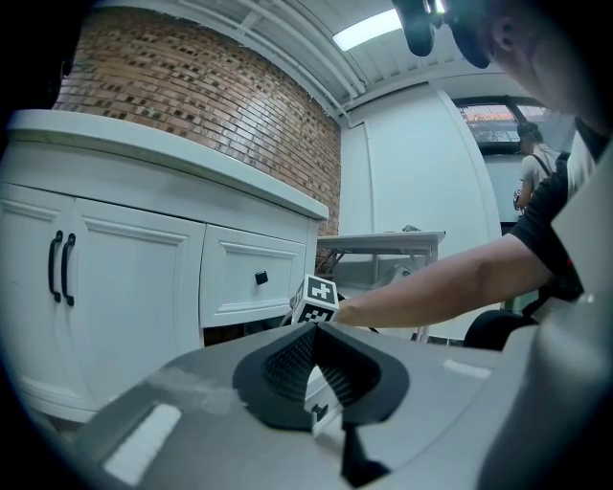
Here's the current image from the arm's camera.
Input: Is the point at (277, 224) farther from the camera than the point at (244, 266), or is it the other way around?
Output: point at (277, 224)
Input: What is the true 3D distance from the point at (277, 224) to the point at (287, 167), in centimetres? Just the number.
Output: 74.1
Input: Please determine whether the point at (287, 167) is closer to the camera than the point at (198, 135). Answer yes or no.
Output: no
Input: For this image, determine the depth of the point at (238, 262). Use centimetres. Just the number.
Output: 31.9
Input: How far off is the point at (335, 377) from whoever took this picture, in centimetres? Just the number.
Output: 7.3
